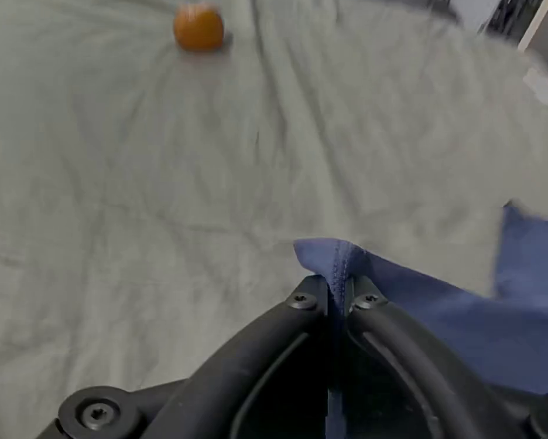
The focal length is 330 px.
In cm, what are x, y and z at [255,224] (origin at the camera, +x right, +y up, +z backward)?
(-1.5, -0.4, -28.1)

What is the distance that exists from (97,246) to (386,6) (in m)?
0.83

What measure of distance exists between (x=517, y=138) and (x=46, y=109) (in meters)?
0.67

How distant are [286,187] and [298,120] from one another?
10.0 cm

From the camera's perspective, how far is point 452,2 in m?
2.52

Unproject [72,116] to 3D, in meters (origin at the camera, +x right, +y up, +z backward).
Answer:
(-0.215, 0.091, -0.303)

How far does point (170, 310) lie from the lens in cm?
22.9

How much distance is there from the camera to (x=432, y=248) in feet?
0.97

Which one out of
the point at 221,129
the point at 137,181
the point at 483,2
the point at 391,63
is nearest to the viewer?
the point at 137,181

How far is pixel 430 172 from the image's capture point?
35.3 cm

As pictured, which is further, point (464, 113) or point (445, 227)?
point (464, 113)

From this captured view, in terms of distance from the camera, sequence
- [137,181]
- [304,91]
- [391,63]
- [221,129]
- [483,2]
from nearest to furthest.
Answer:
[137,181], [221,129], [304,91], [391,63], [483,2]

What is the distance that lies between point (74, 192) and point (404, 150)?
0.35m

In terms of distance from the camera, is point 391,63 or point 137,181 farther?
point 391,63

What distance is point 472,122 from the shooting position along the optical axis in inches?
17.26

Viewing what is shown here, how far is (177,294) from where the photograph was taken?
0.24 meters

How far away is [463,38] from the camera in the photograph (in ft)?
2.25

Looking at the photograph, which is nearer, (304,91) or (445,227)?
(445,227)

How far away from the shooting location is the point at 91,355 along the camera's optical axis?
0.20 meters

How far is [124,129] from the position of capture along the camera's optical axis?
30.9 centimetres

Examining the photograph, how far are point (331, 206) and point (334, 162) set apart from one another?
5.6 centimetres

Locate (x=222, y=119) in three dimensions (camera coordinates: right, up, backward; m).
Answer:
(-0.057, 0.103, -0.342)

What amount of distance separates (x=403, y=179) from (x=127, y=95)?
0.32m
